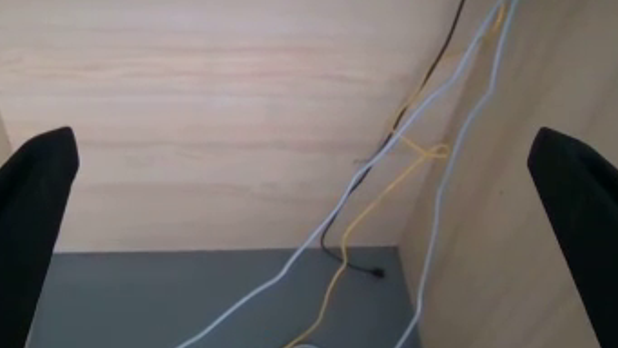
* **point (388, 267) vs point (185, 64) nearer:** point (185, 64)
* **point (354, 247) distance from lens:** 49 inches
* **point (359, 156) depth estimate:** 41 inches
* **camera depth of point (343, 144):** 40 inches
